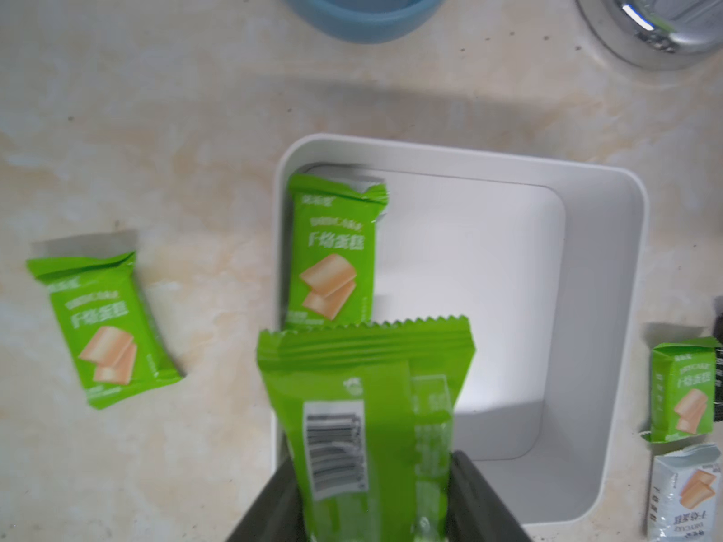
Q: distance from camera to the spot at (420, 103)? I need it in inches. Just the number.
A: 7.3
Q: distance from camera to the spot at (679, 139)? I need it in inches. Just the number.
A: 8.2
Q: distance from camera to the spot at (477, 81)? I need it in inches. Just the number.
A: 7.4
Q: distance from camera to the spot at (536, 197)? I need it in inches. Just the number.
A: 7.8
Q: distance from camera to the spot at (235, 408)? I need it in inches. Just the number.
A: 7.5
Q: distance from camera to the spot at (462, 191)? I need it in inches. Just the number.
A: 7.6
